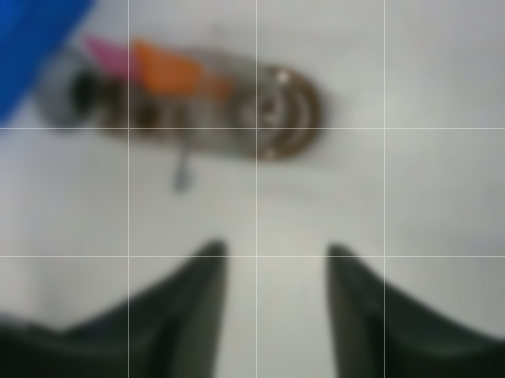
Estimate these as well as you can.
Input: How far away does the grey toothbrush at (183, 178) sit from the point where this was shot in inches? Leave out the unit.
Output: 15.1
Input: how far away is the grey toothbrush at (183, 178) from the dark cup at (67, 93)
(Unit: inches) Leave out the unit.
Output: 8.0
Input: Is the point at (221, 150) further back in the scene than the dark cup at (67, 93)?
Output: No
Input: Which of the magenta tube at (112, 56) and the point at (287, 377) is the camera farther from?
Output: point at (287, 377)
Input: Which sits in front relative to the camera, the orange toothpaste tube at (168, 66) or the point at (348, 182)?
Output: orange toothpaste tube at (168, 66)
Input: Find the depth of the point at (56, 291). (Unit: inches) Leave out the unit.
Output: 26.2
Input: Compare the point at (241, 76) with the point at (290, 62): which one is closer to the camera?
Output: point at (241, 76)
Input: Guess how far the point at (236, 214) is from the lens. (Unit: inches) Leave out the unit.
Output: 20.9
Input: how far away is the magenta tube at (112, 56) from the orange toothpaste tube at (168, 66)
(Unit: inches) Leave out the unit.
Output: 2.0
